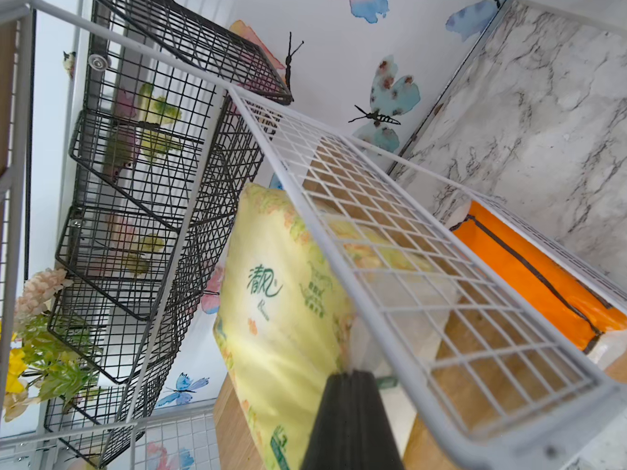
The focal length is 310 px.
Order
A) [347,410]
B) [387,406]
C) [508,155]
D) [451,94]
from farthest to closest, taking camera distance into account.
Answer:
1. [451,94]
2. [508,155]
3. [387,406]
4. [347,410]

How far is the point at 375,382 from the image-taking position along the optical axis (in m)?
0.089

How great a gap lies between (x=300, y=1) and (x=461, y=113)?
9.53 inches

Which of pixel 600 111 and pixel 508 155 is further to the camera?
pixel 508 155

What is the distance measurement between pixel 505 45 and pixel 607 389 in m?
0.416

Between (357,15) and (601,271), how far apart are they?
356 millimetres

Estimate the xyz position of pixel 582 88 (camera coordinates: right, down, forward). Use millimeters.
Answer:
(276, -140, 285)

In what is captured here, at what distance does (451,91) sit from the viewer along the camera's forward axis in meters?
0.415

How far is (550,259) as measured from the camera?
23.5 cm

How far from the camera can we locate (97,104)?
0.302m

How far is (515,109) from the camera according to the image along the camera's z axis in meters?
0.339

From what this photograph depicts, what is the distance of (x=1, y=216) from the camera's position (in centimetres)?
15.6

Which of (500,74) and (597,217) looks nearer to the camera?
(597,217)

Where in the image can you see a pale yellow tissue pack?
(279,308)

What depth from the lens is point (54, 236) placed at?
402 millimetres

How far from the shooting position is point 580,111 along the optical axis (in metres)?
0.284

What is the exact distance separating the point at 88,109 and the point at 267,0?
199mm

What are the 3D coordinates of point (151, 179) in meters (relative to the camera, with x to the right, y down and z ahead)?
(-0.193, -0.064, 0.395)
